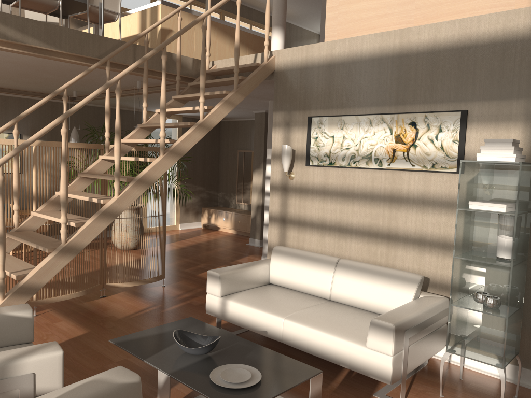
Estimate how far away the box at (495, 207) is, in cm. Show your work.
Opposite edges: (469, 205), (515, 207)
Physical size ≈ 30.6 cm
Size in the image = √((515 − 469)² + (207 − 205)²) = 46 px
Focal length ≈ 460 px
Distance from the camera = focal length × physical size / size in the image = 460 × 30.6 / 46 = 306.0 cm
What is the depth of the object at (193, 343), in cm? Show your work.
Opposite edges: (172, 335), (217, 342)
Physical size ≈ 29.1 cm
Size in the image = √((217 − 172)² + (342 − 335)²) = 46 px
Distance from the camera = focal length × physical size / size in the image = 460 × 29.1 / 46 = 291.0 cm
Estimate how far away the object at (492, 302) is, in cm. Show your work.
Opposite edges: (483, 301), (500, 301)
Physical size ≈ 11.4 cm
Size in the image = 500 − 483 = 17 px
Distance from the camera = focal length × physical size / size in the image = 460 × 11.4 / 17 = 308.5 cm
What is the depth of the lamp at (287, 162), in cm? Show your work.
Opposite edges: (286, 144), (289, 178)
Physical size ≈ 34.8 cm
Size in the image = √((289 − 286)² + (178 − 144)²) = 34 px
Distance from the camera = focal length × physical size / size in the image = 460 × 34.8 / 34 = 470.8 cm
